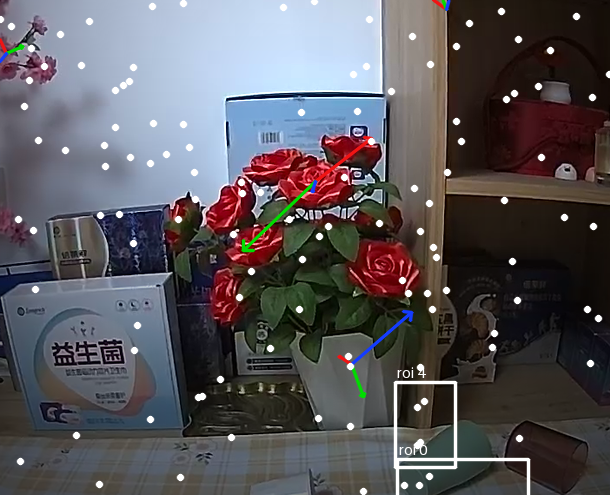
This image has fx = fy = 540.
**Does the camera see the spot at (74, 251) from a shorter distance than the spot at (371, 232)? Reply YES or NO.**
NO

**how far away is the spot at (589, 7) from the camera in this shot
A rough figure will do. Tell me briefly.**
Roughly 886 mm from the viewpoint.

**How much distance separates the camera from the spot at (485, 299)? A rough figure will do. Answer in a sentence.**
The spot at (485, 299) sits about 881 mm away.

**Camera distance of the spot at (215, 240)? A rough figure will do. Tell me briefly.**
792 mm or so.

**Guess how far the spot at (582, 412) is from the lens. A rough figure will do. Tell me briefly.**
794 mm or so.

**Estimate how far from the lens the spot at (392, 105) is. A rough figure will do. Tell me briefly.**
About 868 mm from the camera.

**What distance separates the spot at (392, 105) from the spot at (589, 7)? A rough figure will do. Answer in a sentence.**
I get 486 mm.

